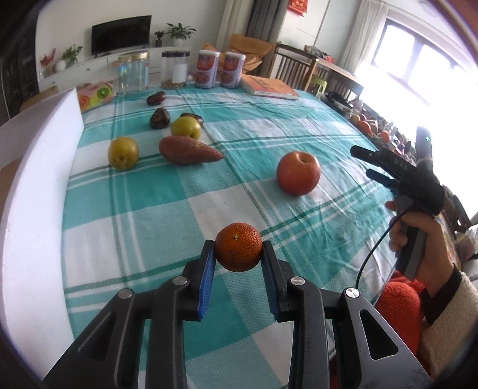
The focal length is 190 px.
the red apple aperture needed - 64 millimetres
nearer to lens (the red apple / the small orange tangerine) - the small orange tangerine
